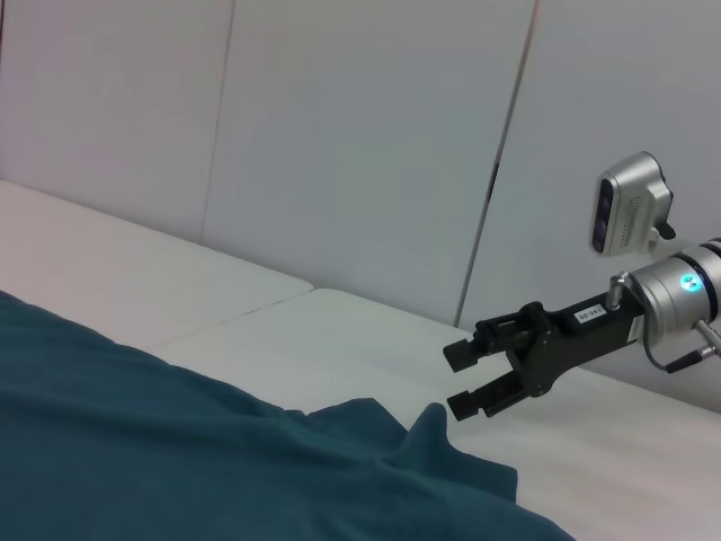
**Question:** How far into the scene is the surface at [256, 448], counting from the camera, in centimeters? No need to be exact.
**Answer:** 45 centimeters

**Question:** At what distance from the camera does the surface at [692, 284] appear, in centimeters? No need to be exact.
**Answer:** 52 centimeters

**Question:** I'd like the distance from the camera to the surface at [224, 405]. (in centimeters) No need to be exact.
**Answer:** 51 centimeters

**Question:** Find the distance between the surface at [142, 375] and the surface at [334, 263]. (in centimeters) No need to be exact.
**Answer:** 41 centimeters

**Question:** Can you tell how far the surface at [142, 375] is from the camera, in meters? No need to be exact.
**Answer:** 0.53 meters

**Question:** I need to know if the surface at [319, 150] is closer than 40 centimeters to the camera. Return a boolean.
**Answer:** False

